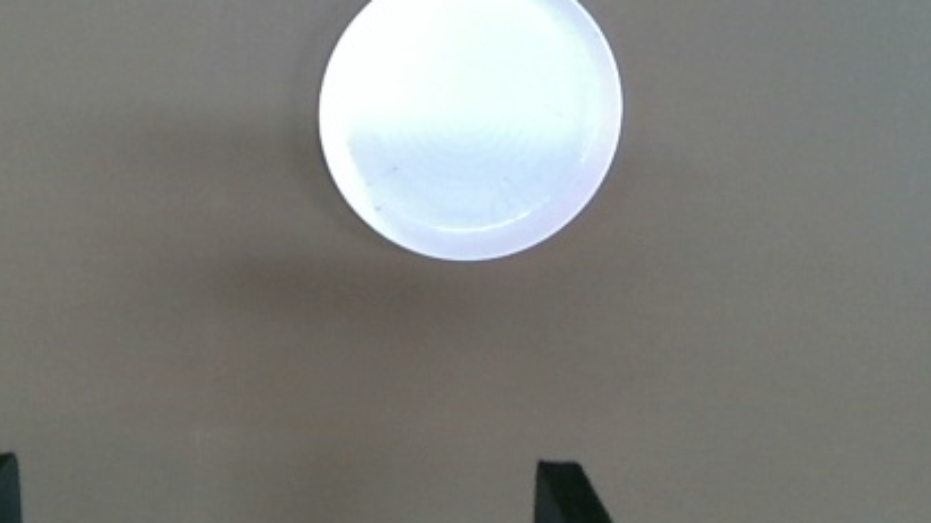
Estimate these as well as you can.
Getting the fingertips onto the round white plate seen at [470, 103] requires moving 9.2 centimetres right, 5.2 centimetres up and 38.7 centimetres forward.
